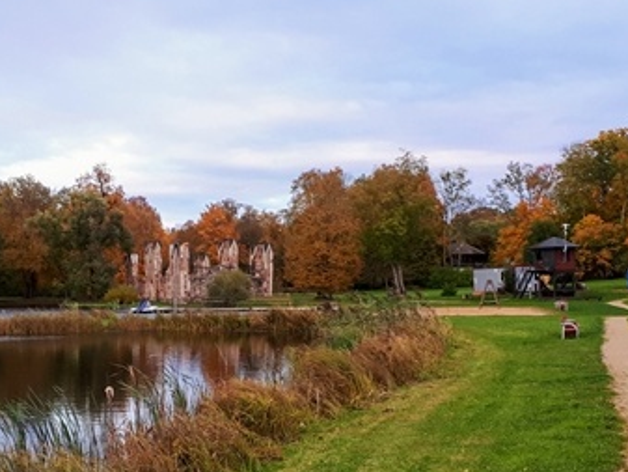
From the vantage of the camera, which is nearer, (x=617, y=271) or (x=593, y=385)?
(x=593, y=385)

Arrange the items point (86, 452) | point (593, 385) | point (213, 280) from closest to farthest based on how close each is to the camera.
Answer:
1. point (86, 452)
2. point (593, 385)
3. point (213, 280)

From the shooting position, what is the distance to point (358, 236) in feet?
184

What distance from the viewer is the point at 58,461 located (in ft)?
25.6

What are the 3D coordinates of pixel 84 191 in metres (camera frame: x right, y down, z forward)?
(-16.69, -3.24, 60.84)

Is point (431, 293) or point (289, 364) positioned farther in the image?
point (431, 293)

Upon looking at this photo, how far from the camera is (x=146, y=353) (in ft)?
96.4

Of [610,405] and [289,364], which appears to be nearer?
[610,405]

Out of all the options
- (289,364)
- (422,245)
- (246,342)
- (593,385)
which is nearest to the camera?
(593,385)

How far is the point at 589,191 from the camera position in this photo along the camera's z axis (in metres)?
69.3

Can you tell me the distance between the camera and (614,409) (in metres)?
11.2

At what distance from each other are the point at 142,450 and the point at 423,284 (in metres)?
59.0

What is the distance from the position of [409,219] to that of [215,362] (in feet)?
113

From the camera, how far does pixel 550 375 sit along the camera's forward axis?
48.5 feet

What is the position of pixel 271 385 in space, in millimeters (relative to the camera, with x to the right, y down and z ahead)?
(-714, 2463, 13855)

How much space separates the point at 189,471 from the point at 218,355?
1901 centimetres

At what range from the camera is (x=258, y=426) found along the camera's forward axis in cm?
1169

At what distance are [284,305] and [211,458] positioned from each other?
38.4 meters

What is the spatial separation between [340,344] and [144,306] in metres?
26.5

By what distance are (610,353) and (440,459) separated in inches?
403

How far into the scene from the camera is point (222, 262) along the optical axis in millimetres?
63962

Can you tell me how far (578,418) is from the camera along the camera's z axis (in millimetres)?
10543

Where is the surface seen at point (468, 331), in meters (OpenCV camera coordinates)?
(4.47, 2.79, 24.92)
